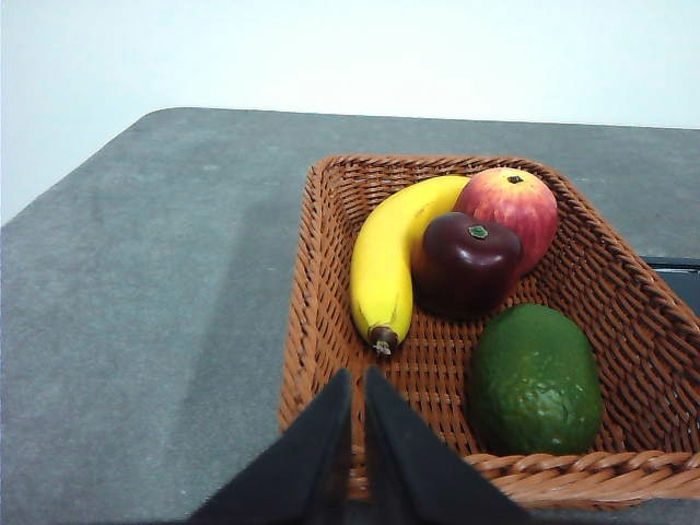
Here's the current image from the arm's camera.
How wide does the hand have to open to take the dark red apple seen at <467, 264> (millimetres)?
57 millimetres
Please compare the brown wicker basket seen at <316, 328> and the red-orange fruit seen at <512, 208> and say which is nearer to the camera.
the brown wicker basket
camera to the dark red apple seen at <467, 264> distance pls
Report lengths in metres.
0.272 metres
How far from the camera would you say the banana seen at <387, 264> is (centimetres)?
28.8 centimetres
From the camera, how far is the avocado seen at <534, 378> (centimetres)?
20.9 centimetres
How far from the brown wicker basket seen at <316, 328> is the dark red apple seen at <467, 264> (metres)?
0.096 metres
